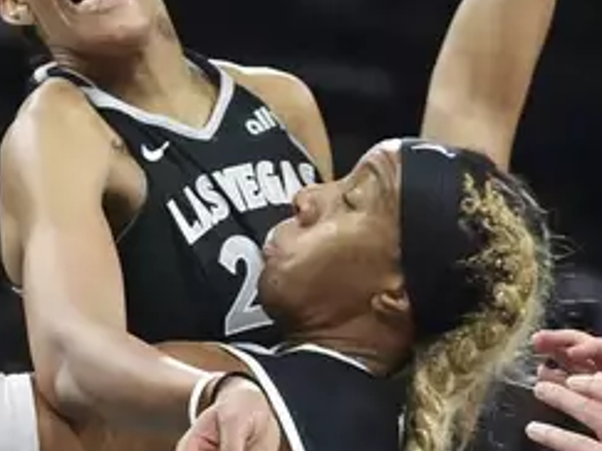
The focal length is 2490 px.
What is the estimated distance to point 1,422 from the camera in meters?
3.55

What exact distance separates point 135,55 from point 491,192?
0.69 metres

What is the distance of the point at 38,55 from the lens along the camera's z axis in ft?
13.6

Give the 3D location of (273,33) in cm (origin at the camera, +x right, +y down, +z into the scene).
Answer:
(-11, -78, 1017)

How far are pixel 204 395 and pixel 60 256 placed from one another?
0.39m

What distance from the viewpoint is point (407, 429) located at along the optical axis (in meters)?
3.37

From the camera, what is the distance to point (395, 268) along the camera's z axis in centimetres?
332

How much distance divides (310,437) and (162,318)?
0.50 meters

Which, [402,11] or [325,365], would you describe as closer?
[325,365]

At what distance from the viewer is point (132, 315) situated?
364cm

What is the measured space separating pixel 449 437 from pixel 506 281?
9.1 inches

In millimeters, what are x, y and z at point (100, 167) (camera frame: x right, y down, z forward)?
(-289, -84, 3572)

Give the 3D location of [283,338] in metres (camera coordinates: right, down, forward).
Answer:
(-0.02, 0.16, 3.51)

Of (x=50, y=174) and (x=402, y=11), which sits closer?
(x=50, y=174)

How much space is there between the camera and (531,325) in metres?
3.42

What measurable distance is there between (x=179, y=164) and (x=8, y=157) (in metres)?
0.26

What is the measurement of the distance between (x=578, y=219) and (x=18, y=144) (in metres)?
7.26

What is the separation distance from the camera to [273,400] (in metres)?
3.17

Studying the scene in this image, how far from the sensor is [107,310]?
3.42m

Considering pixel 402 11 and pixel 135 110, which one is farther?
pixel 402 11

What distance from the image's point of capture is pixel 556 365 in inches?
118
